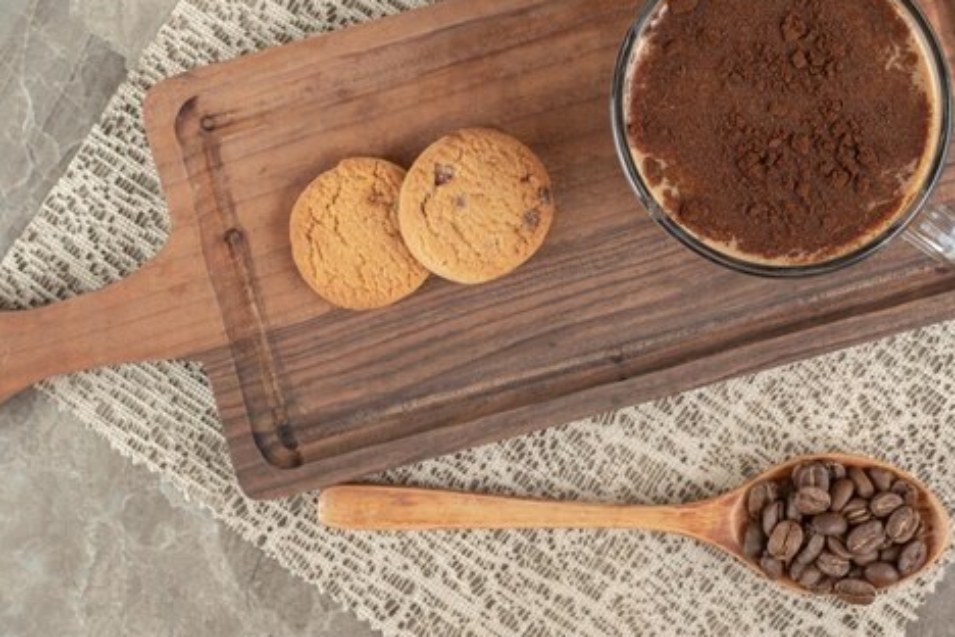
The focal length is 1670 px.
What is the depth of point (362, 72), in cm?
48.4
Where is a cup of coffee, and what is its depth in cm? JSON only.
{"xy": [786, 109], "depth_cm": 43.7}
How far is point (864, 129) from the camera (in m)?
0.441
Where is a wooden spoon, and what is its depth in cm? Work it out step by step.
Pixel: (570, 513)
Endpoints: (319, 507), (943, 513)
Size in the image = √((943 − 319)² + (513 − 507)²) = 624 px
True size ≈ 19.1 cm
Distance = focal length × true size ÷ size in the image = 1670 × 19.1 ÷ 624 = 51.1 cm
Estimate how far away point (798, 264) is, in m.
0.449
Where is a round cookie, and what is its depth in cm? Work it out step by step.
Pixel: (474, 205)
Endpoints: (413, 254), (535, 156)
Size in the image = √((535 − 413)² + (254 − 156)²) = 156 px
True size ≈ 4.4 cm
Distance = focal length × true size ÷ size in the image = 1670 × 4.4 ÷ 156 = 47.1 cm
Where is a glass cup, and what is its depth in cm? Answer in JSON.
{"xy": [909, 221], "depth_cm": 44.9}
